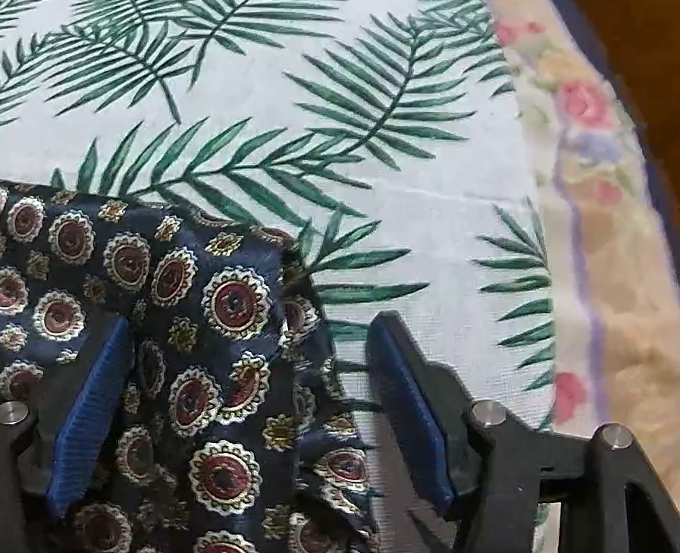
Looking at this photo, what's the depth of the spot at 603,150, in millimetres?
553 mm
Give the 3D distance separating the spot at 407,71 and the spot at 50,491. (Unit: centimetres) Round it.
19 cm
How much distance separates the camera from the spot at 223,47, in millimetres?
185 mm
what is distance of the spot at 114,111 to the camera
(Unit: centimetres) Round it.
16 cm
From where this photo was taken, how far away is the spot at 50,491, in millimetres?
59 mm
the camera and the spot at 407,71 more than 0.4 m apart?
no
